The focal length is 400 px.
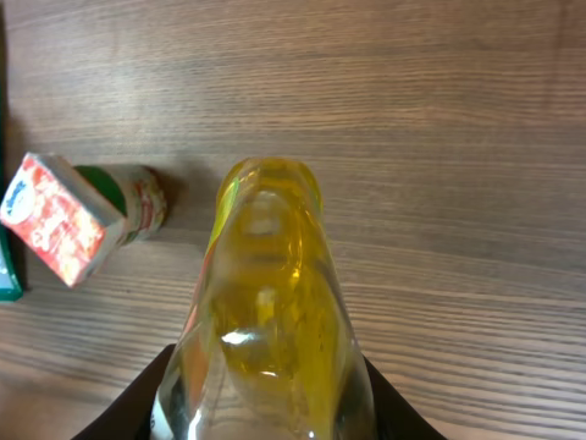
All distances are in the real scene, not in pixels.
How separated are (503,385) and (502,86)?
21.5 cm

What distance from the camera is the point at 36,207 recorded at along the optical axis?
0.773 ft

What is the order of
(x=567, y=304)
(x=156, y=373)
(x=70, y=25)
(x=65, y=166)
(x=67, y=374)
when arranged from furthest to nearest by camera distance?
(x=67, y=374), (x=70, y=25), (x=567, y=304), (x=65, y=166), (x=156, y=373)

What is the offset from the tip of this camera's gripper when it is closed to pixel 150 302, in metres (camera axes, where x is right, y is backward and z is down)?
(-0.125, -0.263, 0.042)

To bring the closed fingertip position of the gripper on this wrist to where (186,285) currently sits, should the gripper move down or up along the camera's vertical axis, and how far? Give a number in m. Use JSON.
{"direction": "down", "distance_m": 0.024}

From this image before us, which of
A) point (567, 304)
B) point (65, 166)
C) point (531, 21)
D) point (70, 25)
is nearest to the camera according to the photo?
point (65, 166)

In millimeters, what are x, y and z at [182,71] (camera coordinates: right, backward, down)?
(-91, -319, -122)

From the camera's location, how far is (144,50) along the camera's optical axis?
324 mm

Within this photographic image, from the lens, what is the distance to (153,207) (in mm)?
312

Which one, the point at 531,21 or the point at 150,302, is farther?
the point at 150,302

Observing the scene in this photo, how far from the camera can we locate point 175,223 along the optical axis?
13.39 inches

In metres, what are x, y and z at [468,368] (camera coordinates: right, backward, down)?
(0.131, -0.307, 0.112)

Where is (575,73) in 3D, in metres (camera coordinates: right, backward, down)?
(0.180, -0.265, -0.093)

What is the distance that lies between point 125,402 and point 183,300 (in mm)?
298

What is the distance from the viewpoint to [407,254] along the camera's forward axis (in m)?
0.30

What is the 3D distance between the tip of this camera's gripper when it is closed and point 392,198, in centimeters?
22.6

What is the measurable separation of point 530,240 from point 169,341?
1.002ft

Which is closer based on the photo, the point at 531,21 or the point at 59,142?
the point at 531,21

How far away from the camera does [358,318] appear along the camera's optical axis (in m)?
0.32

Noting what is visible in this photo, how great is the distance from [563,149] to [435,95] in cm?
8.9

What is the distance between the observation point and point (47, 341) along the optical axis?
393 mm

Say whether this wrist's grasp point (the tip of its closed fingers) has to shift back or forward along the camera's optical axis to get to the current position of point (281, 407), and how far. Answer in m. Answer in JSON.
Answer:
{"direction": "back", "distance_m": 0.022}

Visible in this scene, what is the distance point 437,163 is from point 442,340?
5.24 inches

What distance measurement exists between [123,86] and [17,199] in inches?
5.64

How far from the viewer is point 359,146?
298mm

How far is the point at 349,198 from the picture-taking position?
306 mm

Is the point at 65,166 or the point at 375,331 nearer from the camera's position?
the point at 65,166
